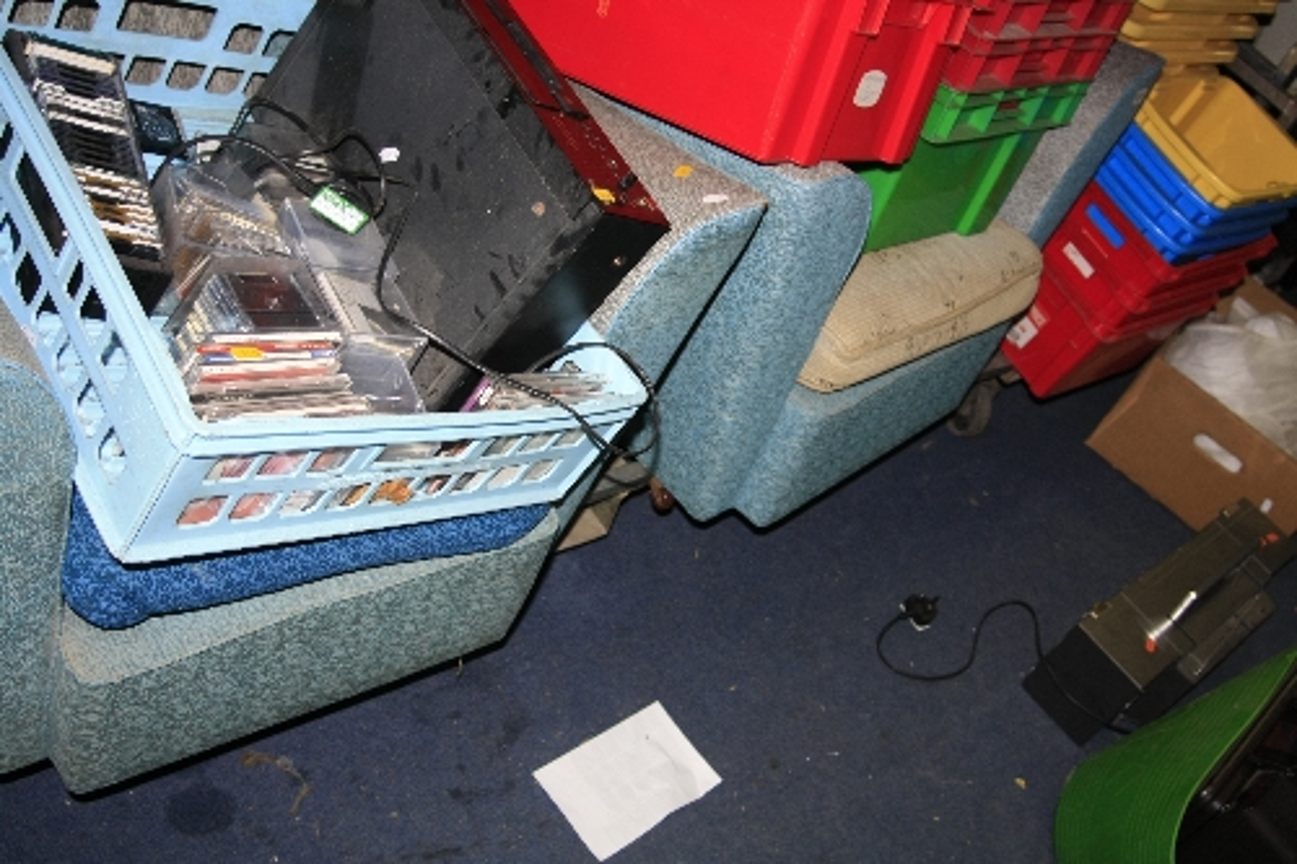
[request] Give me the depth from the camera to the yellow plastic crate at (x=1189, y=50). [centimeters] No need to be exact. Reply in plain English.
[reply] The yellow plastic crate at (x=1189, y=50) has a depth from the camera of 330 cm.
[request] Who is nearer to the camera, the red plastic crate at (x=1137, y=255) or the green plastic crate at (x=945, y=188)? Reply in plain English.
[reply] Looking at the red plastic crate at (x=1137, y=255) and the green plastic crate at (x=945, y=188), the camera sits closer to the green plastic crate.
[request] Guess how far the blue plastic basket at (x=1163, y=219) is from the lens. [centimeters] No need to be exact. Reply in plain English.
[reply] The blue plastic basket at (x=1163, y=219) appears at a camera distance of 323 cm.
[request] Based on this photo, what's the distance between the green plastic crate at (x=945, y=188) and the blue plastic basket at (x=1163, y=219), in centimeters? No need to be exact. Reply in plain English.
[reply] The straight-line distance between the green plastic crate at (x=945, y=188) and the blue plastic basket at (x=1163, y=219) is 61 cm.
